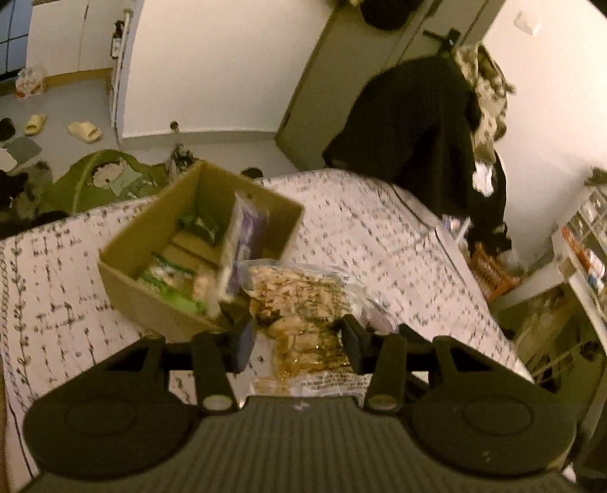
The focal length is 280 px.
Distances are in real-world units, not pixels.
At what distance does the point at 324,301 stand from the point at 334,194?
424 mm

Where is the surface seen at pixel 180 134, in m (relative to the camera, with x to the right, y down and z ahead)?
(-0.595, -0.584, 1.218)

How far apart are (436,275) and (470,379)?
19.65 inches

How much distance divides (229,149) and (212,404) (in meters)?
1.52

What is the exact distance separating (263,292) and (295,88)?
1574mm

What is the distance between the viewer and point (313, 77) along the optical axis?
130.8cm

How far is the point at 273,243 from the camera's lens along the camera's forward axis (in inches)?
15.40

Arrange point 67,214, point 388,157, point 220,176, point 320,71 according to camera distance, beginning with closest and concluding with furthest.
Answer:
point 220,176 < point 388,157 < point 67,214 < point 320,71

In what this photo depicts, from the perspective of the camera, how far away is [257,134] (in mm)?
1525

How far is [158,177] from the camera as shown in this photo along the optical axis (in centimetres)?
105.5

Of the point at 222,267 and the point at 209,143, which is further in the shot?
the point at 209,143

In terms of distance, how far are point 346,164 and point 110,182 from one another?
36.70 inches

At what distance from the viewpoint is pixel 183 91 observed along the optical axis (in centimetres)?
106.8

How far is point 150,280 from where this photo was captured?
0.28 meters

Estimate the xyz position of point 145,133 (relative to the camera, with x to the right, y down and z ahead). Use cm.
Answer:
(-73.9, -57.1, 111.7)

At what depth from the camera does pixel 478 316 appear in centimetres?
48.4

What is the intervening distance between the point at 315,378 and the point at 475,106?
0.64 m

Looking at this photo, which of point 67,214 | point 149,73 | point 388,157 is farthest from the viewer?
point 149,73

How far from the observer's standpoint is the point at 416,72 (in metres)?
0.51

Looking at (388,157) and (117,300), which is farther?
(388,157)

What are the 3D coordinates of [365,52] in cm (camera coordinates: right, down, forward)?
(30.3, -93.0, 103.9)

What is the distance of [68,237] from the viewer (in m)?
0.28

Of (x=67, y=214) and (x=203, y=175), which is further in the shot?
(x=67, y=214)
